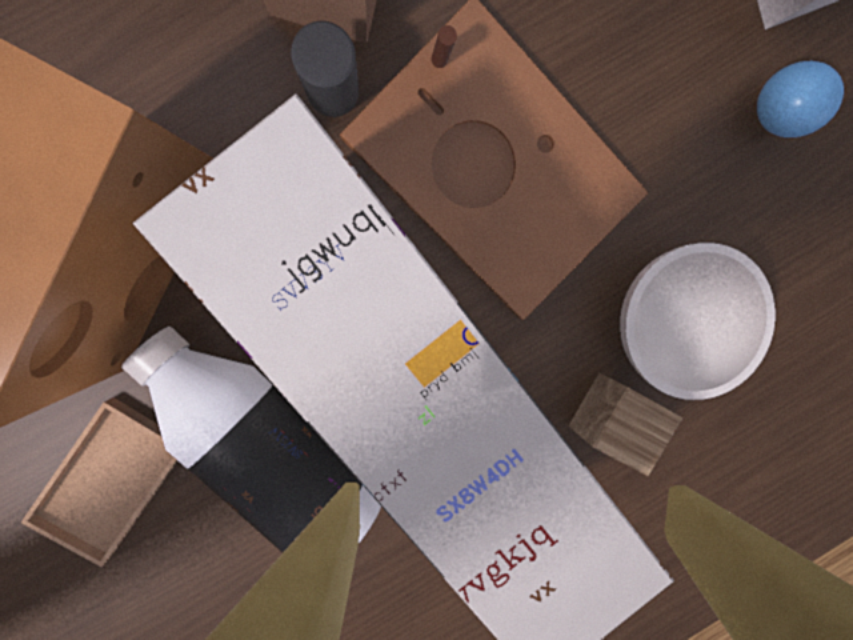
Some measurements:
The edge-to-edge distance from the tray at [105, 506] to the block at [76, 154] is 1.7 cm.
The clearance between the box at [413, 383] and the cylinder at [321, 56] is 2.6 cm.
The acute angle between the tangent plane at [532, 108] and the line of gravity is 90 deg.
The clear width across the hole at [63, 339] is 3.5 cm.
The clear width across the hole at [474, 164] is 4.8 cm.
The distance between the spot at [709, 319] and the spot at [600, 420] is 9.8 cm.
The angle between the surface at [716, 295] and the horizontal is 44 deg.
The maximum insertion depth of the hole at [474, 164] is 0.4 cm.
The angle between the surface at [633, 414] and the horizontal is 0 deg.
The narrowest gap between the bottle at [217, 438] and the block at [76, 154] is 0.8 cm.
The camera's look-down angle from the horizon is 81 deg.
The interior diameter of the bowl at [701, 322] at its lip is 7.8 cm.
